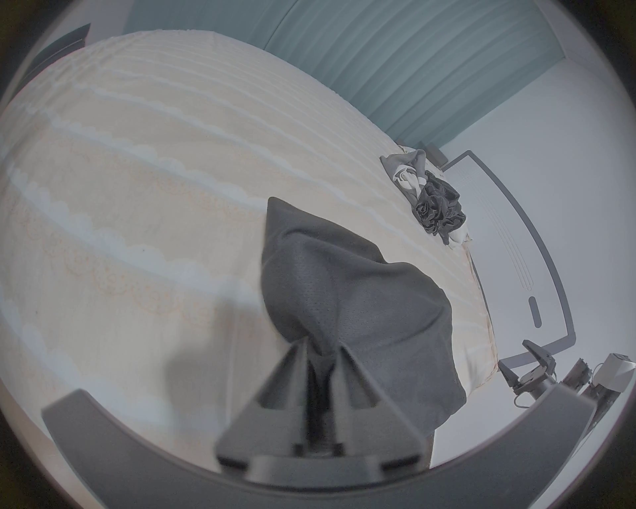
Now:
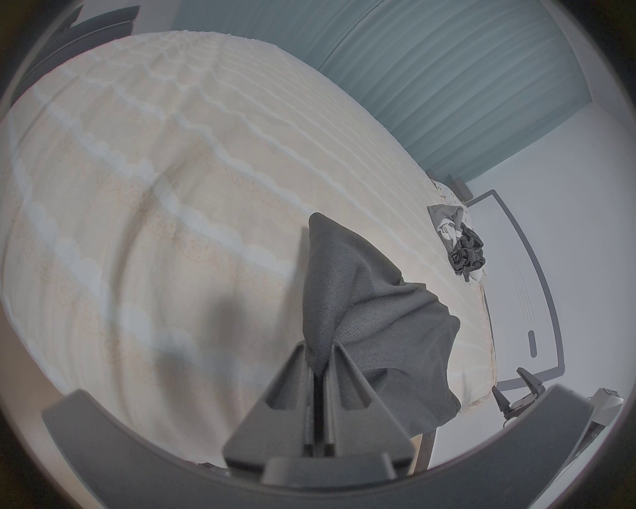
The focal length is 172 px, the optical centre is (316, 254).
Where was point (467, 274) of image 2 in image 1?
[445, 235]
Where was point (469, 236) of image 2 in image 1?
[437, 184]
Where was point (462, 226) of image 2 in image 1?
[427, 173]
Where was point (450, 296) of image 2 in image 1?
[413, 255]
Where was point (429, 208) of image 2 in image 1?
[382, 157]
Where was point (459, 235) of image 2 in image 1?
[423, 182]
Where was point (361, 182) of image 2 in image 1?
[227, 107]
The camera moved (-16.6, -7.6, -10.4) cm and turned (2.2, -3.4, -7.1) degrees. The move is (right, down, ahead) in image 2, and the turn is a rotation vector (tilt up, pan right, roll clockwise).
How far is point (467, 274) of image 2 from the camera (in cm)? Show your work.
Match in image 1: (445, 235)
Lens distortion: too large to triangulate
Depth by eye ≈ 61.4 cm
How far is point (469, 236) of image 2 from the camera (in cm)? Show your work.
Match in image 1: (437, 184)
Lens distortion: too large to triangulate
Depth by eye ≈ 50.8 cm
